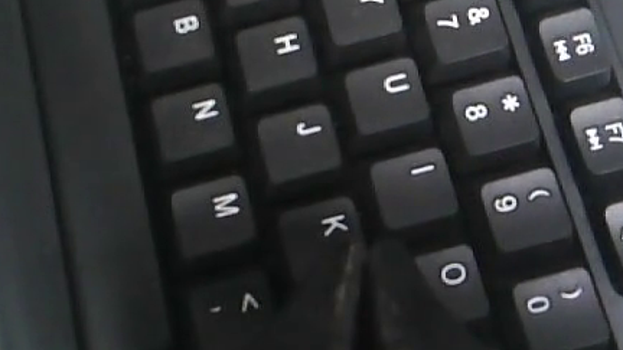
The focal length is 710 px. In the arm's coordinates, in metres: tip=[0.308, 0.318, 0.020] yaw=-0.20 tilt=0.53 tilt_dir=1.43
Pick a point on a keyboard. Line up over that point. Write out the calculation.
Keyboard: pixel (255, 43)
Spot straight below the gripper: (364, 323)
Error right in the picture ≈ -0.023 m
Error up in the picture ≈ 0.054 m
Picture right, in the arm's axes = (cos(yaw), sin(yaw)) = (cos(-0.20), sin(-0.20)) = (0.980, -0.199)
Picture up, in the arm's axes = (-sin(yaw), cos(yaw)) = (0.199, 0.980)
Move = error right · picture right + error up · picture up = -0.023 · (0.980, -0.199) + 0.054 · (0.199, 0.980) = (-0.012, 0.057) m
Target = tip + move = (0.308, 0.318) + (-0.012, 0.057) = (0.296, 0.375) m
Length of the move = √((-0.012)² + 0.057²) = 0.058 m
Already lined up (within 0.02 m)? 0.058 ≥ 0.02, so no
